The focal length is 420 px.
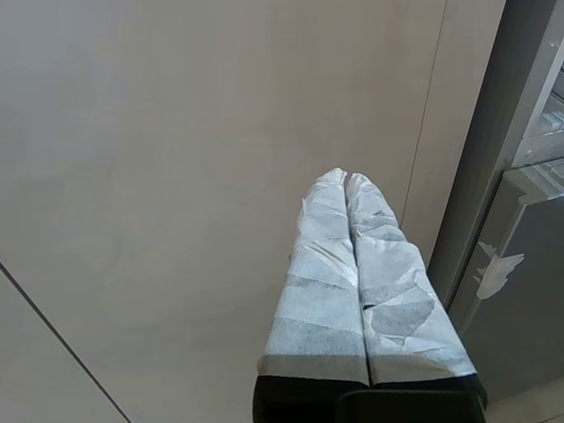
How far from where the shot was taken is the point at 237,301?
55.5 centimetres

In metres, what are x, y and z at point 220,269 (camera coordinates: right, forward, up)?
(-0.071, 0.503, -0.068)

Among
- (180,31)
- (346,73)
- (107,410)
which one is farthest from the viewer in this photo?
(107,410)

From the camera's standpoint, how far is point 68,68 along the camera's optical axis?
0.306m

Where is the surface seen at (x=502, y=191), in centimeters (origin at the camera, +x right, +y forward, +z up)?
(26.9, 49.6, 2.4)

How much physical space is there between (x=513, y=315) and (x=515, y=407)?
0.541 metres

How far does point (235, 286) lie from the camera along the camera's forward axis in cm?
53.5

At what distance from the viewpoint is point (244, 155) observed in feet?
1.319

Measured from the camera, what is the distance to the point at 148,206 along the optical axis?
16.04 inches

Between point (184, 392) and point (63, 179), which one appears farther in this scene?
point (184, 392)

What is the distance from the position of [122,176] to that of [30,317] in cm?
20.7

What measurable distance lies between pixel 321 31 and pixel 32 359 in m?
0.484

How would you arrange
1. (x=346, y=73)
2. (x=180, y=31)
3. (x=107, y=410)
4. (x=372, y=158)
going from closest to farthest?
(x=180, y=31)
(x=346, y=73)
(x=372, y=158)
(x=107, y=410)

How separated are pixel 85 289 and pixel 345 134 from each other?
31.8cm

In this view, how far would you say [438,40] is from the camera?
37.9 cm

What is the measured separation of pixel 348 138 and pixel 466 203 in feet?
0.765

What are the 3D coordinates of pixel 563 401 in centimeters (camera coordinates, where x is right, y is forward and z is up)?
(72.1, 103.0, -48.8)

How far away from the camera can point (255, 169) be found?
0.417 metres

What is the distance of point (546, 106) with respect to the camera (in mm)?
464

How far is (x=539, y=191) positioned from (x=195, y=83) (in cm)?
39.4

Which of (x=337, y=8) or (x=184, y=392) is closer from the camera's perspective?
(x=337, y=8)

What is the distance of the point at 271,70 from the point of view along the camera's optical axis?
351mm

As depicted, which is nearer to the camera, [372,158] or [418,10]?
[418,10]
